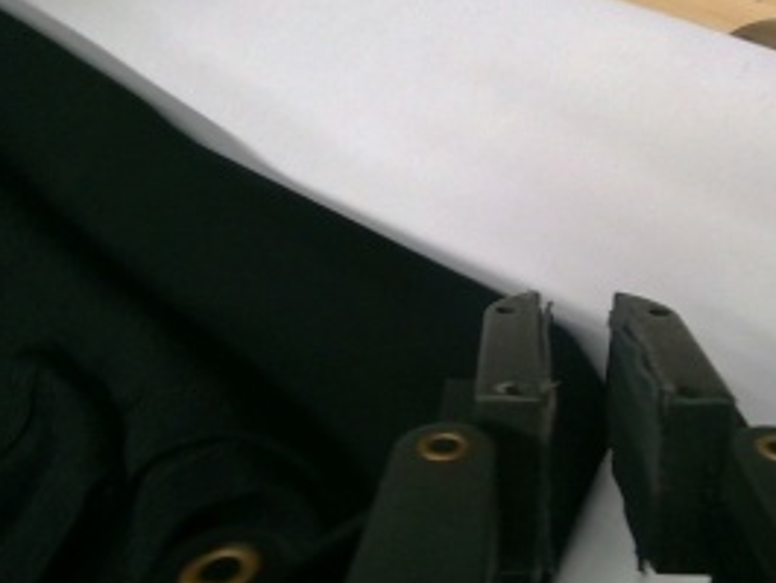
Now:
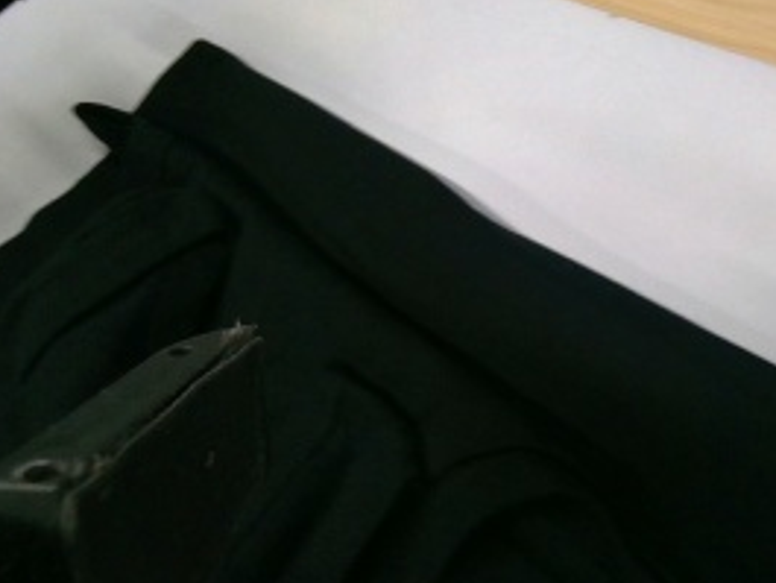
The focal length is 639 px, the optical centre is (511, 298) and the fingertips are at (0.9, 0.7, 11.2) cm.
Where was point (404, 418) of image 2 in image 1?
[100, 409]
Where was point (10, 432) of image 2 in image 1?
out of view
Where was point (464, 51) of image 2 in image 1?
out of view
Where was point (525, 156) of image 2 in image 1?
[303, 93]
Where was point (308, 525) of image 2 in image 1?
out of view
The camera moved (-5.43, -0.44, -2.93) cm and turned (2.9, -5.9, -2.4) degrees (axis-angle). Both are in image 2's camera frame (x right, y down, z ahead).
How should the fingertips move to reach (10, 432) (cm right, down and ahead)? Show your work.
Match in image 1: out of view, so can't triangulate
Depth ≈ 24.8 cm
Right of the camera ≈ -19.7 cm
Down from the camera ≈ 5.2 cm
From the fingertips = (right, down, depth) − fingertips = (-19.7, 5.2, 24.8) − (0.9, 0.7, 11.2) = (-20.6, 4.5, 13.6) cm
Is that point where the fingertips would close? no
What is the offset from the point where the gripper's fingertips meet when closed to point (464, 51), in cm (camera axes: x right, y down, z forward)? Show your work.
Match in image 1: out of view, so can't triangulate
Depth ≈ 29.9 cm
Right of the camera = (x − centre x) × depth ÷ focal length = (464 − 511) × 29.9 ÷ 639 = -2.2 cm
Down from the camera = (y − centre y) × depth ÷ focal length = (51 − 298) × 29.9 ÷ 639 = -11.6 cm
From the fingertips = (right, down, depth) − fingertips = (-2.2, -11.6, 29.9) − (0.9, 0.7, 11.2) = (-3.1, -12.3, 18.7) cm
Is that point where the fingertips would close? no
